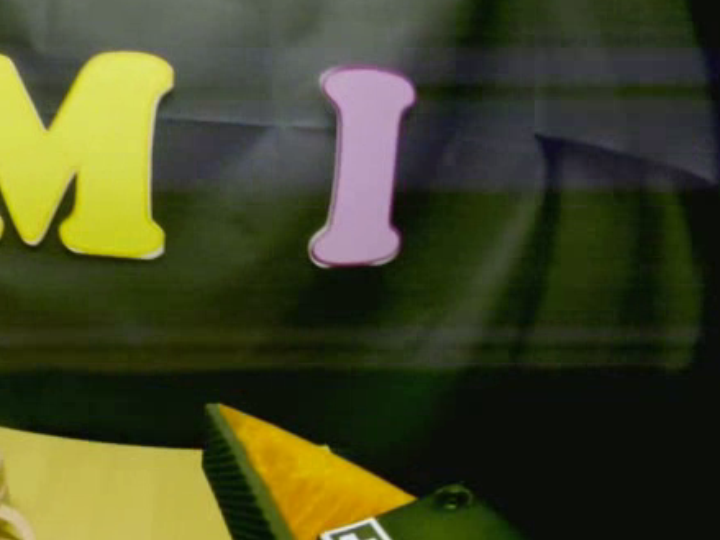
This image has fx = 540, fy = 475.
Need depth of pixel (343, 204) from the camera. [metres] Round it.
0.80 metres
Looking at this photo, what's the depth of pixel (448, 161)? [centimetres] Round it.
87 centimetres
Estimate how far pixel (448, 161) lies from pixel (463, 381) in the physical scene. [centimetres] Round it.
42 centimetres
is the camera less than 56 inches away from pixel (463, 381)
yes
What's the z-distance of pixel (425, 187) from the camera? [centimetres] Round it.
86 centimetres
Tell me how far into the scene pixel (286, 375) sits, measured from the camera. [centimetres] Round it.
85 centimetres
